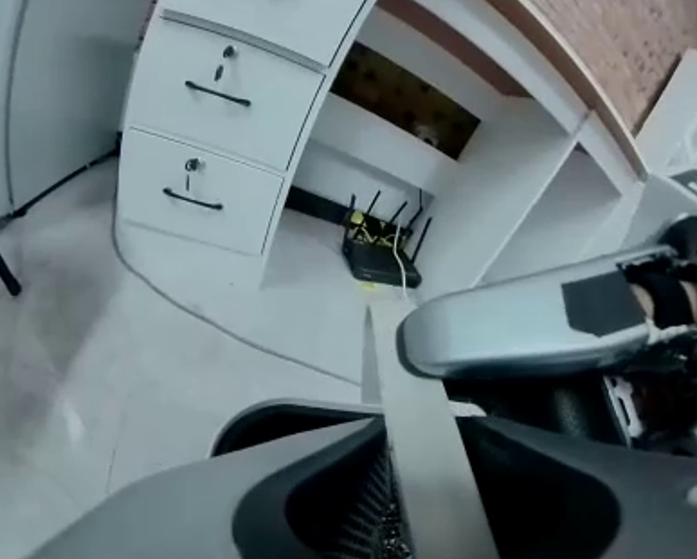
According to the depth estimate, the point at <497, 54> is 371 millimetres from the camera.
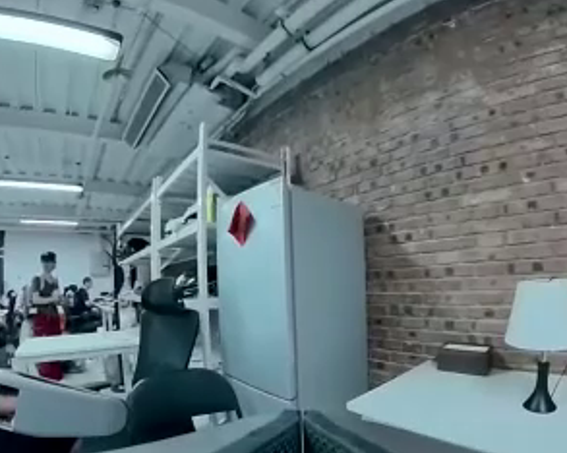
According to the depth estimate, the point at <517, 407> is 590 millimetres from the camera.
